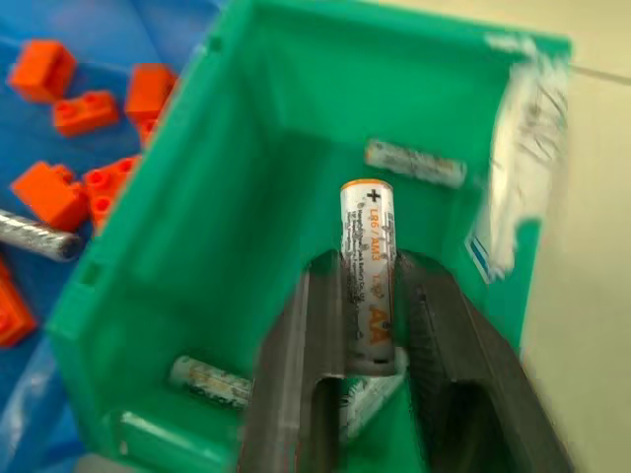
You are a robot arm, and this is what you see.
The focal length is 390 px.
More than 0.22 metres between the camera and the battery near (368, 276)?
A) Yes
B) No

B) No

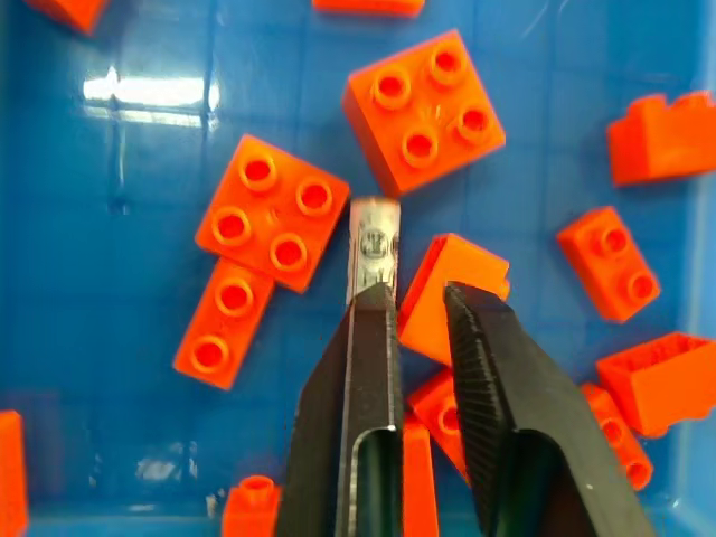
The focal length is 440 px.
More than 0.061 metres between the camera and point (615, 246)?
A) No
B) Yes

B) Yes

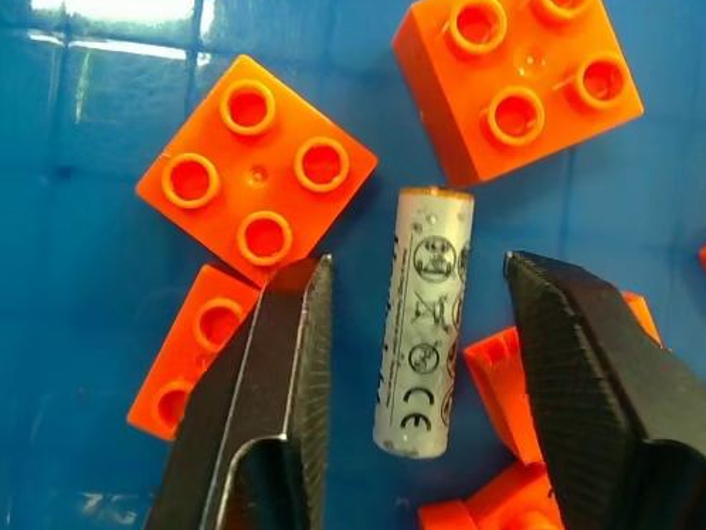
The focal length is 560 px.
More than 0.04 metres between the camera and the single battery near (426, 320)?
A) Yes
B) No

A) Yes

